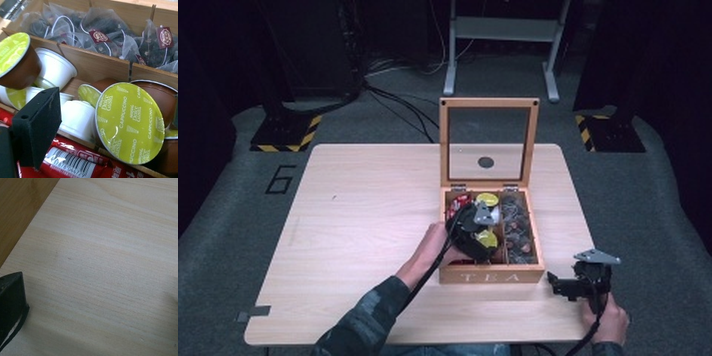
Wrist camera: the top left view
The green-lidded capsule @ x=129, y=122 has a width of 0.043 metres.
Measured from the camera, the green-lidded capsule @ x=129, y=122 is 0.091 metres away.
